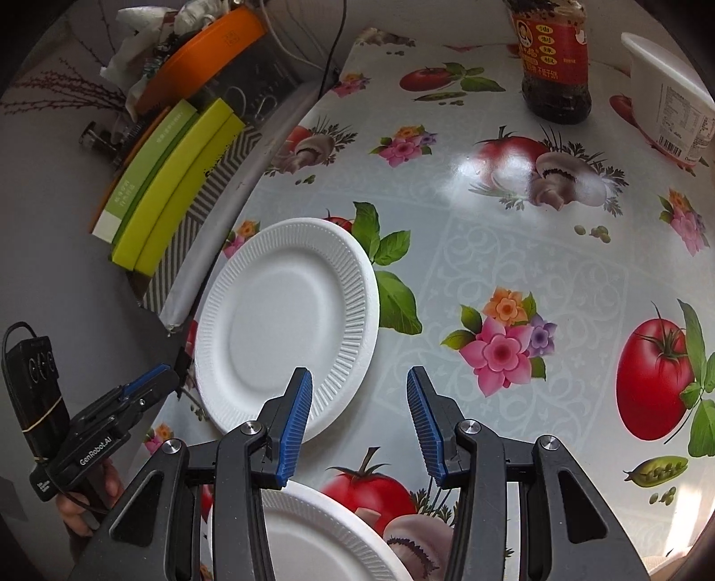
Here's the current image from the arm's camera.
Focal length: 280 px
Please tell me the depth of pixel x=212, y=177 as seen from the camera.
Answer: Approx. 33.2cm
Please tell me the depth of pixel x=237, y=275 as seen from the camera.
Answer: Approx. 23.0cm
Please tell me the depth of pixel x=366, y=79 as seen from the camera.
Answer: Approx. 27.6cm
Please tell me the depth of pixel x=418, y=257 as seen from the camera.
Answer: Approx. 16.8cm
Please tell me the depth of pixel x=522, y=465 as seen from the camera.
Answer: Approx. 6.0cm
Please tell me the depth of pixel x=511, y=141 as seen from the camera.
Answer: Approx. 16.1cm
